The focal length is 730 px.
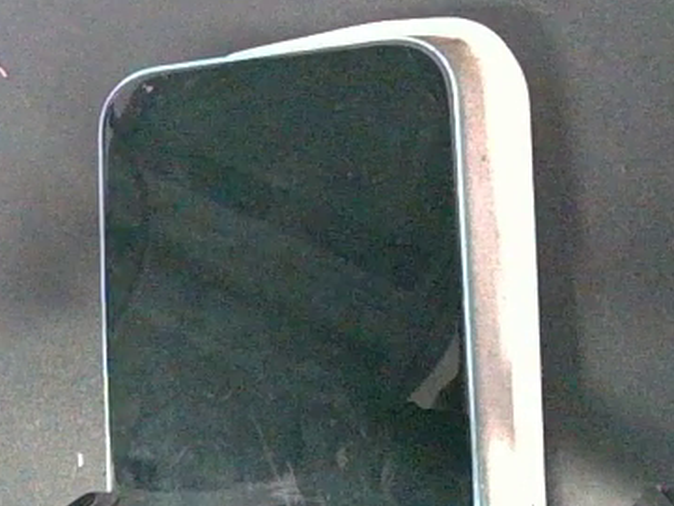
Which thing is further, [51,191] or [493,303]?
[51,191]

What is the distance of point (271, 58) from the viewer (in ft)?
0.453

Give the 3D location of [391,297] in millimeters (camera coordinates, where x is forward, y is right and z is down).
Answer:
(127, 9, 8)

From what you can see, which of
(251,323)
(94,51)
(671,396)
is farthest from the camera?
(94,51)

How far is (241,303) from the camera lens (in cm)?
14.0

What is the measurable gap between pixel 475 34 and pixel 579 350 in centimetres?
5.8

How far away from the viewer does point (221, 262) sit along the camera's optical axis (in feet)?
0.465

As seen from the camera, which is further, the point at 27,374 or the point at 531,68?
the point at 27,374

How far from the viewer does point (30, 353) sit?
185 millimetres

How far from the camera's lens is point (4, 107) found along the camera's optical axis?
0.626ft

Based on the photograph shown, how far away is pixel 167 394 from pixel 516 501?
0.230 ft

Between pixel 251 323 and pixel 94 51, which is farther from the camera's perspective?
pixel 94 51

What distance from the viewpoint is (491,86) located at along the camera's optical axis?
0.123 metres

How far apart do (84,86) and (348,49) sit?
0.078m

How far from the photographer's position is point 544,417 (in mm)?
128

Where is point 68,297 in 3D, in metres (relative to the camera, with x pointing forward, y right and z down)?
(0.179, -0.065, 0.011)

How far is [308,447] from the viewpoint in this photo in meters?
0.132

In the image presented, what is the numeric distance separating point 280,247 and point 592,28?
67 mm

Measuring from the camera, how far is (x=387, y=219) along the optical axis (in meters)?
0.128

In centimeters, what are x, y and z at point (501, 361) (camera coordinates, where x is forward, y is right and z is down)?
(12.0, 2.7, 1.8)

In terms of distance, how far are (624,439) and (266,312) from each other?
0.221 feet

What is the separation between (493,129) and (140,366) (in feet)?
0.273

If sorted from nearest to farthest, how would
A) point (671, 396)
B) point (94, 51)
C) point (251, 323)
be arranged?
point (671, 396) → point (251, 323) → point (94, 51)
